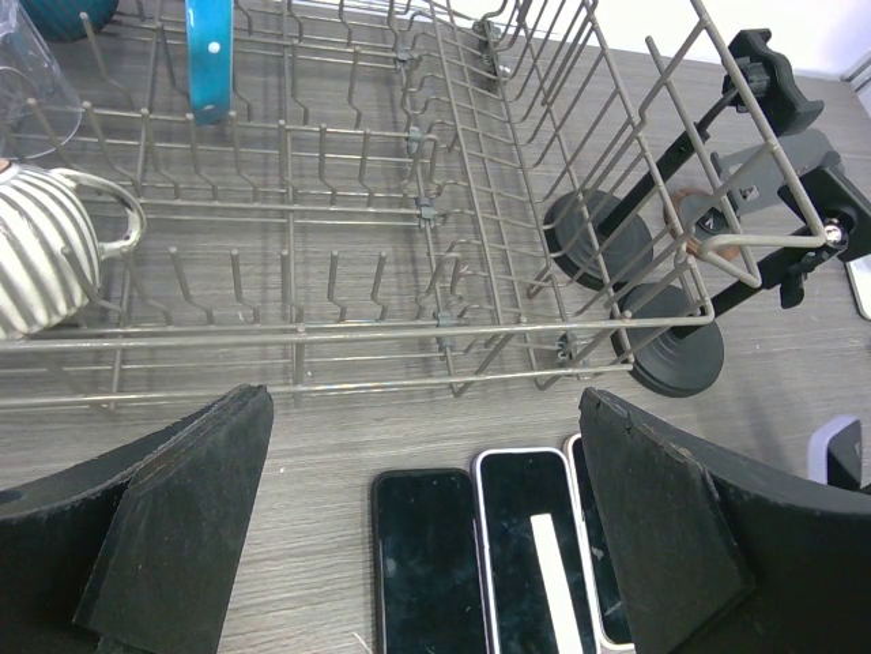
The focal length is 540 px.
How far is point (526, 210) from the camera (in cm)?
51.7
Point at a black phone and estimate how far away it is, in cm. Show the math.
Position in the image: (428, 578)
Edges: (375, 564), (478, 560)
Size in pixels = √((478 − 375)² + (564 − 560)²) = 103 px
Physical size ≈ 7.0 cm
Depth = focal length × physical size / size in pixels = 540 × 7.0 / 103 = 36.7 cm
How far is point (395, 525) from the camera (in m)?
0.359
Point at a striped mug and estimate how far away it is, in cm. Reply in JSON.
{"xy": [46, 230], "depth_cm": 26.5}
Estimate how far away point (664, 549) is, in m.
0.097
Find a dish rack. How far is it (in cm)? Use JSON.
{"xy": [398, 214], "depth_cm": 47.1}
